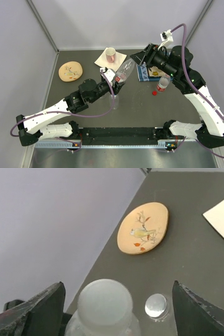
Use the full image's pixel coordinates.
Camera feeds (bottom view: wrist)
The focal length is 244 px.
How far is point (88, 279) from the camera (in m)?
0.887
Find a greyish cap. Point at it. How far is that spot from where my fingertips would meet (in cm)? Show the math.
Where the fingertips would meet: pixel (118, 287), depth ≈ 14.9 cm
Greyish cap: pixel (156, 305), depth ≈ 51.1 cm
Ahead = object depth - fingertip depth = 51.1 - 14.9 = 36.2 cm
Right of the fingertips ≈ 7.0 cm
Down from the fingertips ≈ 8.8 cm
Total distance = sqrt(ahead^2 + right^2 + down^2) = sqrt(36.2^2 + 7.0^2 + 8.8^2) = 37.9 cm
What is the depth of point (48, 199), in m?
0.785
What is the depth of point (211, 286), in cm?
59.3
